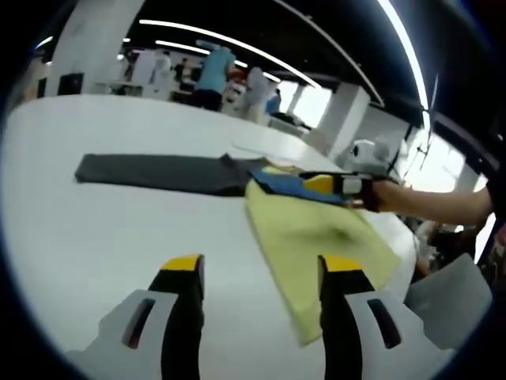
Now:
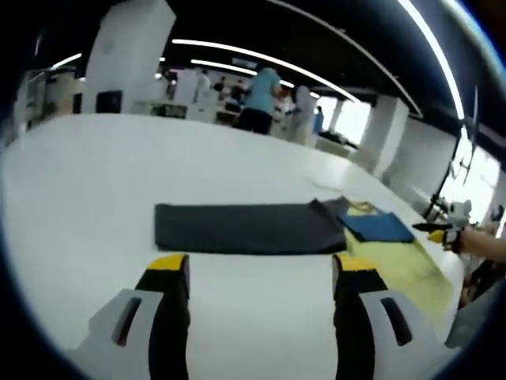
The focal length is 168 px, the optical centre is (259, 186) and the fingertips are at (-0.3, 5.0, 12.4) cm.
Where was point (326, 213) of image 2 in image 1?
[233, 166]
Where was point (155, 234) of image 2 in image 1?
[78, 172]
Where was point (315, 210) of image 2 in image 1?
[224, 163]
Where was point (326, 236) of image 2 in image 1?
[225, 182]
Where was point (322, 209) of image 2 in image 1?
[231, 163]
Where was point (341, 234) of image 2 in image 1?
[243, 183]
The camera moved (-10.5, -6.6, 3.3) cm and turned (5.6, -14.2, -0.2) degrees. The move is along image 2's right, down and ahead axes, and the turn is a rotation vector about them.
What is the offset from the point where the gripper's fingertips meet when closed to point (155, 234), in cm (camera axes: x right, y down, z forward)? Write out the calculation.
Same point in image 1: (78, 172)
Lens distortion: too large to triangulate
Depth by eye: about 18.0 cm
Right of the camera: about -13.4 cm
Down from the camera: about 6.2 cm
Offset = (right, down, depth) - fingertips = (-13.4, 6.2, 18.0) - (-0.3, 5.0, 12.4) = (-13.1, 1.2, 5.6) cm
If I closed now, would that point be between the fingertips? no
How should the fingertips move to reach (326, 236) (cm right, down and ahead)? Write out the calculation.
Same point in image 1: (225, 182)
Lens distortion: too large to triangulate
Depth by eye: about 27.5 cm
Right of the camera: about 12.0 cm
Down from the camera: about 9.0 cm
Offset = (right, down, depth) - fingertips = (12.0, 9.0, 27.5) - (-0.3, 5.0, 12.4) = (12.3, 4.0, 15.1) cm
If I closed now, would that point be between the fingertips? no
